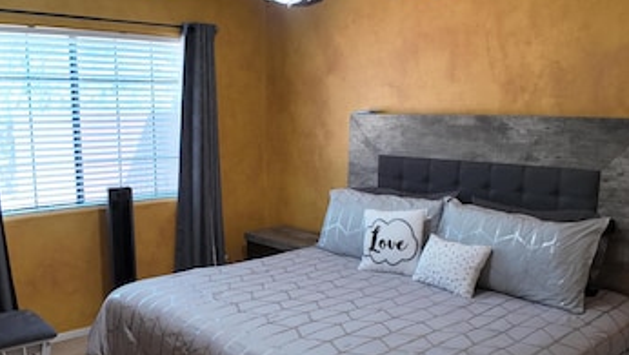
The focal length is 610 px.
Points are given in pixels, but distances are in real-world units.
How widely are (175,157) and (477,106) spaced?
7.48ft

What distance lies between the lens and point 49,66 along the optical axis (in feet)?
13.2

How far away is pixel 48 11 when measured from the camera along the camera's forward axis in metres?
3.93

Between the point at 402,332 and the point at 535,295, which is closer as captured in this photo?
the point at 402,332

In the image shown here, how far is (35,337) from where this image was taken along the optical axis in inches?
131

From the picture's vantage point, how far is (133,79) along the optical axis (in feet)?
14.6

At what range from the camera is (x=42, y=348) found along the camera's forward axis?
343 centimetres

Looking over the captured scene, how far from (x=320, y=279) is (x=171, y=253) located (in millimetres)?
1783

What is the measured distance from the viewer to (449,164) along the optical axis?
12.7ft

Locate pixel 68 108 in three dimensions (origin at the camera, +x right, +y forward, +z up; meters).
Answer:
(-1.68, 4.12, 0.47)

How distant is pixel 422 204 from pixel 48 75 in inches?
101

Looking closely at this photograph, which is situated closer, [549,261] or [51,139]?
[549,261]

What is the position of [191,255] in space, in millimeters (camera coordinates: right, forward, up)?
(-958, 4658, -612)

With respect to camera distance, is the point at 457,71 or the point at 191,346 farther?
the point at 457,71

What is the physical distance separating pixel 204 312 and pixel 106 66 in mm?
2288

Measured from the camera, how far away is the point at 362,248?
3.74 m

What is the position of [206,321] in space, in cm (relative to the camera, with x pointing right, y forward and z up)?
(-48, 266, -64)

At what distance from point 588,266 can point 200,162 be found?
110 inches

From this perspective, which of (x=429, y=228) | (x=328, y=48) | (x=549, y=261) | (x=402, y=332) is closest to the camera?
(x=402, y=332)

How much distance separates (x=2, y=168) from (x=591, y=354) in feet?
11.6

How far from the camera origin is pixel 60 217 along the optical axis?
4.12 m

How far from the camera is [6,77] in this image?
12.6 feet

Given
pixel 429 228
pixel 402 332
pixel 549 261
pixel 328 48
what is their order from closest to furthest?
pixel 402 332
pixel 549 261
pixel 429 228
pixel 328 48
